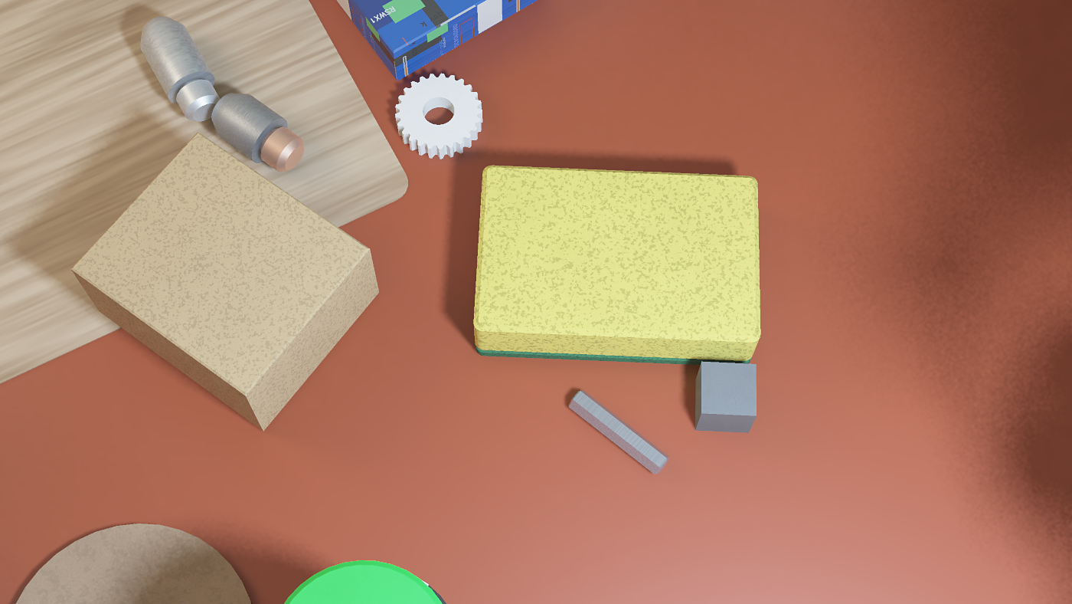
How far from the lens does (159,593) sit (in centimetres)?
58.0

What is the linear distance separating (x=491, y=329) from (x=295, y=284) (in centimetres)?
7.9

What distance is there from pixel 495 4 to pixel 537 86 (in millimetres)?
41

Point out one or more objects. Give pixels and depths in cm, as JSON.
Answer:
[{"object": "box", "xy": [229, 279], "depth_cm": 58.6}, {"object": "cube", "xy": [725, 397], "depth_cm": 59.5}]

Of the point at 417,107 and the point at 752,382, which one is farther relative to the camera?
the point at 417,107

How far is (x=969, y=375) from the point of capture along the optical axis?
0.623 meters

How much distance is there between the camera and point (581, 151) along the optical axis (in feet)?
2.170

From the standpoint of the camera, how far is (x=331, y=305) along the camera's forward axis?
0.592 meters

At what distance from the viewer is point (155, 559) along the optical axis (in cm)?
58.5

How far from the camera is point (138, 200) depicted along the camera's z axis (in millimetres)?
599

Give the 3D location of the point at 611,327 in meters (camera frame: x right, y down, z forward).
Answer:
(0.030, 0.010, 0.596)

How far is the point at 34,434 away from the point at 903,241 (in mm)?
372

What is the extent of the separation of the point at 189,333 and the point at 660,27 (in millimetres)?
258

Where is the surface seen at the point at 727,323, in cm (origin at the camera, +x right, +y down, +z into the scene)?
(7.6, 0.9, 59.7)

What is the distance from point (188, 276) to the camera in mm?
586

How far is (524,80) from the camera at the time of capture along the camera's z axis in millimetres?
675
